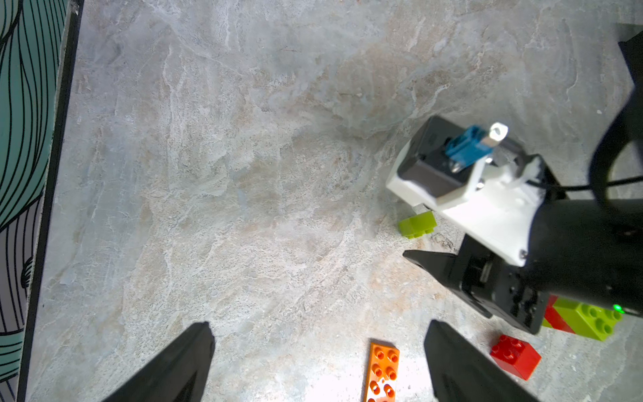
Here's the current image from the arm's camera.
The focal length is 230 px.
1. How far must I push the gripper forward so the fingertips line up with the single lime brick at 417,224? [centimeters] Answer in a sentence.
Looking down the gripper's axis, the fingertips are behind the single lime brick at 417,224 by 17.4 cm.
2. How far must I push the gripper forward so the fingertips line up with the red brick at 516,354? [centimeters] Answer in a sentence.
Looking down the gripper's axis, the fingertips are behind the red brick at 516,354 by 9.2 cm.
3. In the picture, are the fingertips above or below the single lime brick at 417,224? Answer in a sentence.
In the picture, the fingertips are below the single lime brick at 417,224.
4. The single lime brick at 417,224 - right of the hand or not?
yes
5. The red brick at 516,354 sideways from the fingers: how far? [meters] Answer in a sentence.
Laterally, the red brick at 516,354 lies away from the gripper tips by 0.223 m to the right.
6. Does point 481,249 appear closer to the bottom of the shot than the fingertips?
No.
